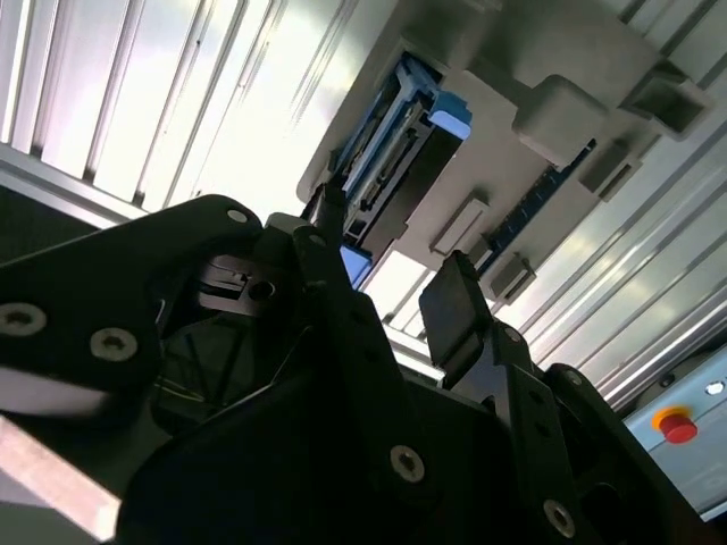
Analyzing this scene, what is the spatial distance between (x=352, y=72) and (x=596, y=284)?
0.924 feet

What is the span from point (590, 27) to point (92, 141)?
0.364 metres

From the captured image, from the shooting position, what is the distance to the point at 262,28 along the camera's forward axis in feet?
0.983

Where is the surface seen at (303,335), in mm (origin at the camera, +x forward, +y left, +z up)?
(92, 12, -13)

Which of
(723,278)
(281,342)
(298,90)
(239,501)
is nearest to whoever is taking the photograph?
(239,501)

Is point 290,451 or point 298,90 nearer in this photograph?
point 290,451

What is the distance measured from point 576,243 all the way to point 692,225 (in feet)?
0.314

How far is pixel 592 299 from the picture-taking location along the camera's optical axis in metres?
0.413

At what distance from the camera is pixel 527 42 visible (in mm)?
297

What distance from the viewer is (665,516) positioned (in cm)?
8.4

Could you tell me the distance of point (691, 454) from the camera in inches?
18.82

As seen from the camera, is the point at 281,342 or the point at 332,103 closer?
the point at 281,342

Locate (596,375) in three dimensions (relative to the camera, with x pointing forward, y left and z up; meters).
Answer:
(0.464, -0.244, -0.109)

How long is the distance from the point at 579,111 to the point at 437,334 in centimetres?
11.7

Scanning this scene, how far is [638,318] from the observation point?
1.396 ft

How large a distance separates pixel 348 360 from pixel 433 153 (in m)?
0.129

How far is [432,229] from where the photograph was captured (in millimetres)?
369

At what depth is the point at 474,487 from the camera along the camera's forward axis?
7.3cm

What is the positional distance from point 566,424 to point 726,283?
41.2 cm

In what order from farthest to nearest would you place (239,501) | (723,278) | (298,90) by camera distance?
(723,278) > (298,90) > (239,501)

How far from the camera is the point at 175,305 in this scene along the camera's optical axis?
0.306 ft

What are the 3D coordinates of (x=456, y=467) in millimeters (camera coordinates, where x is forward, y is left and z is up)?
(76, -16, -33)

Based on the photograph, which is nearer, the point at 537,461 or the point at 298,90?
the point at 537,461
